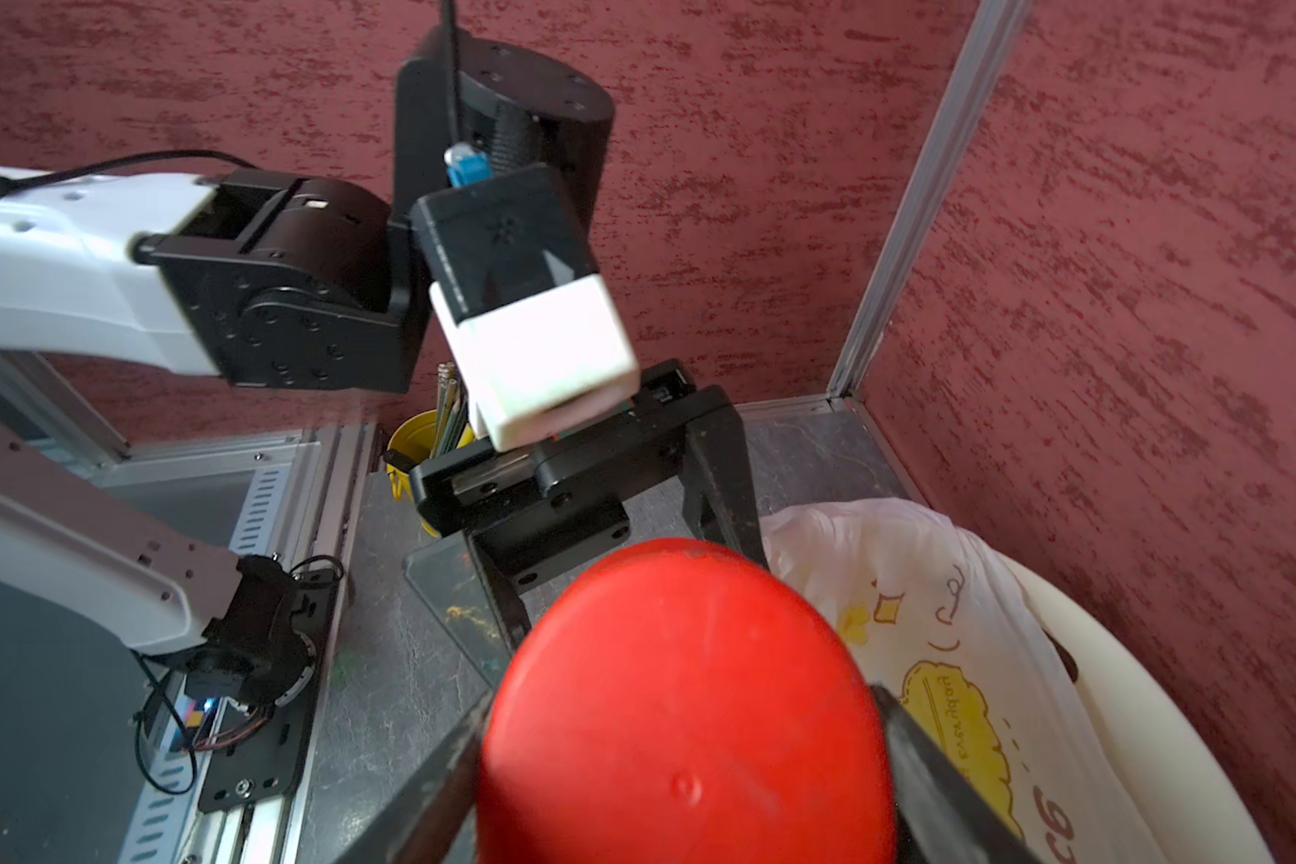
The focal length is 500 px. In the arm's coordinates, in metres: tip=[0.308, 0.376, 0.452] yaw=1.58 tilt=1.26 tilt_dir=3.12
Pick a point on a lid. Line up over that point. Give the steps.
Lid: pixel (681, 736)
Spot straight below the gripper: (678, 723)
Gap right in the image ≈ -0.002 m
Gap up in the image ≈ -0.009 m
Image right, in the arm's axes = (cos(yaw), sin(yaw)) = (cos(1.58), sin(1.58)) = (-0.009, 1.000)
Image up, in the arm's axes = (-sin(yaw), cos(yaw)) = (-1.000, -0.009)
Move = gap right × image right + gap up × image up = -0.002 × (-0.009, 1.000) + (-0.009) × (-1.000, -0.009) = (0.009, -0.002) m
Target = tip + move = (0.308, 0.376) + (0.009, -0.002) = (0.317, 0.374) m
Distance to move = √(0.009² + (-0.002)²) = 0.009 m
Lined up before the move (within 0.02 m)? 0.009 < 0.02, so yes
